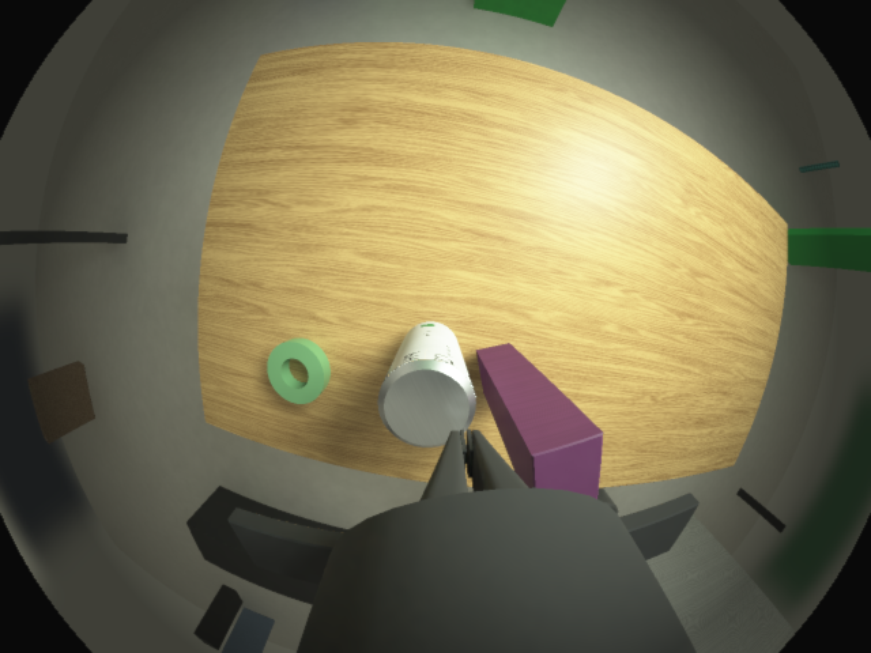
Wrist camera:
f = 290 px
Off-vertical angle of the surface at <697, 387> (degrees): 90
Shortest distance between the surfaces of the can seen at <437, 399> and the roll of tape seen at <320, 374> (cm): 7.8
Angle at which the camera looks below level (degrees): 80
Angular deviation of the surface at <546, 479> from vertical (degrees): 90
